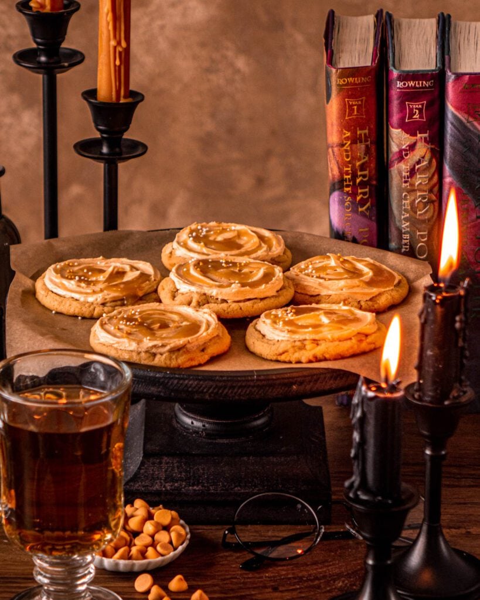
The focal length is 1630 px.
Input: Say the depth of the black metal candlestick at <110, 146>. Reply in plain English.
Output: The depth is 1.054 m.
Input: How far is the frosted cookie at <313, 333> from where the picture was taken? Reply in plain English.
Output: Depth: 0.956 m.
Input: Say the depth of the spot at <418, 454>. Reply in plain English.
Output: That's 1.021 m.
Input: how about the wooden cake stand at <211, 400>, is it farther than 2 m from the camera
Output: nope
Input: Checking: how far is the spot at <55, 309> from my camera right now? Reply in plain English.
Output: The camera is 1.025 m from the spot at <55, 309>.
